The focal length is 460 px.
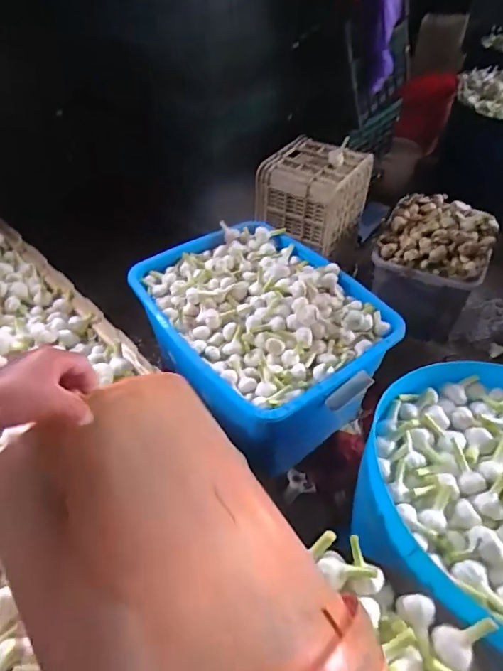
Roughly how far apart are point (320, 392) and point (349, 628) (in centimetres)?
64.7

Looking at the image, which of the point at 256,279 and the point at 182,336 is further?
the point at 256,279

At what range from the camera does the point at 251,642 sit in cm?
37.7

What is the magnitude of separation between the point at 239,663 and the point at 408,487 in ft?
2.06

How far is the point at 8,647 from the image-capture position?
81.3cm

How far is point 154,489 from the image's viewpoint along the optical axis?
0.43 meters

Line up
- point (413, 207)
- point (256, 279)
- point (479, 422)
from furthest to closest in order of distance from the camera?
point (413, 207)
point (256, 279)
point (479, 422)

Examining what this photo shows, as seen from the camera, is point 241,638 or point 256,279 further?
point 256,279

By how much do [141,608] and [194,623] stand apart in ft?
0.15

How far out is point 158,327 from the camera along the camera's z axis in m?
1.21

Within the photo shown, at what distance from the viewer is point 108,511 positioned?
16.36 inches

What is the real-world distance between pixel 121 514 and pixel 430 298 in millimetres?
1385

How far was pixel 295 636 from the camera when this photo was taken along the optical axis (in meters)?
0.39

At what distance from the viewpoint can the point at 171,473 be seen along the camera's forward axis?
1.450 ft

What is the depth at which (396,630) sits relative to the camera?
0.69 metres

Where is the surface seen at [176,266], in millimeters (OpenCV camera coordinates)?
(-226, -209, 1403)

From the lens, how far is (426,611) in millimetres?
715

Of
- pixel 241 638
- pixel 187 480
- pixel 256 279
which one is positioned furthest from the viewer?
pixel 256 279

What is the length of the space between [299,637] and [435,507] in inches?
22.84

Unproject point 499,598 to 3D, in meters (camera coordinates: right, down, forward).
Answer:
(0.407, 0.432, 0.762)

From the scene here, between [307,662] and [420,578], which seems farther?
[420,578]

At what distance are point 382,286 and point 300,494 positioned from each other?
29.41 inches

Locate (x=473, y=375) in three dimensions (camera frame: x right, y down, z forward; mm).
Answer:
(514, 93, 1075)
